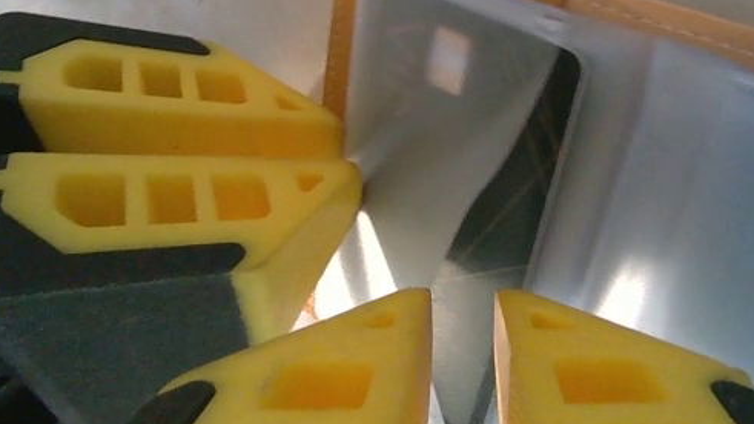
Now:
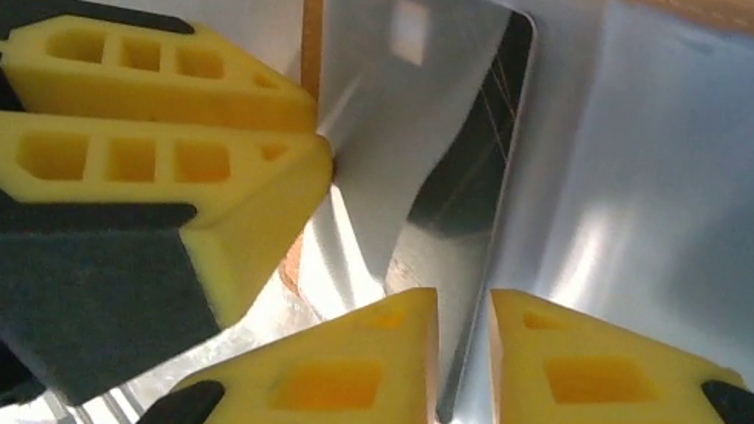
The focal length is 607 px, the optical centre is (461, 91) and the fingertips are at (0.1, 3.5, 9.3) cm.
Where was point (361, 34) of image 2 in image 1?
[396, 61]
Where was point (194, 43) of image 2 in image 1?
[213, 65]
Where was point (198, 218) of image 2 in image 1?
[247, 259]
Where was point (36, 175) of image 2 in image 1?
[77, 222]
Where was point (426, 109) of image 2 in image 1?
[465, 140]
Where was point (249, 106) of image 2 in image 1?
[274, 131]
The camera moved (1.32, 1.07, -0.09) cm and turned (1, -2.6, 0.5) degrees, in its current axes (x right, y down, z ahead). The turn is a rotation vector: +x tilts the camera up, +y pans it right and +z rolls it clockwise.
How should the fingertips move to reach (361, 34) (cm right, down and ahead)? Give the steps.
Same point in image 1: (396, 61)
Lens distortion: small
With the camera's turn undone = (396, 61) rotated by (-1, 2.6, -0.5) degrees = (424, 72)
Parallax in x = 424 - 361 = 63 px
Pixels from centre = 424 - 461 = -37 px
Depth = (focal length * move right - pixels from centre * move ahead) / parallax = (607 * 1.32 - (-37) * (-0.09)) / 63 = (801.24 - 3.33) / 63 = 797.91 / 63 = 12.7 cm
Right of the camera = (x - centre x) * depth / focal length = (361 - 461) * 12.7 / 607 = -2.1 cm
Down from the camera = (y - centre y) * depth / focal length = (34 - 91) * 12.7 / 607 = -1.2 cm
From the fingertips = (right, down, depth) - fingertips = (-2.1, -1.2, 12.7) - (0.1, 3.5, 9.3) = (-2.2, -4.7, 3.4) cm
Between the fingers? no
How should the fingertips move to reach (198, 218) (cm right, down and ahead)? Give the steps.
Same point in image 1: (247, 259)
Lens distortion: small
With the camera's turn undone = (247, 259) rotated by (-1, 2.6, -0.5) degrees = (278, 270)
Parallax in x = 278 - 198 = 80 px
Pixels from centre = 278 - 461 = -183 px
Depth = (focal length * move right - pixels from centre * move ahead) / parallax = (607 * 1.32 - (-183) * (-0.09)) / 80 = (801.24 - 16.47) / 80 = 784.77 / 80 = 9.8 cm
Right of the camera = (x - centre x) * depth / focal length = (198 - 461) * 9.8 / 607 = -4.2 cm
Down from the camera = (y - centre y) * depth / focal length = (218 - 91) * 9.8 / 607 = 2.1 cm
From the fingertips = (right, down, depth) - fingertips = (-4.2, 2.1, 9.8) - (0.1, 3.5, 9.3) = (-4.3, -1.4, 0.5) cm
Between the fingers? maybe
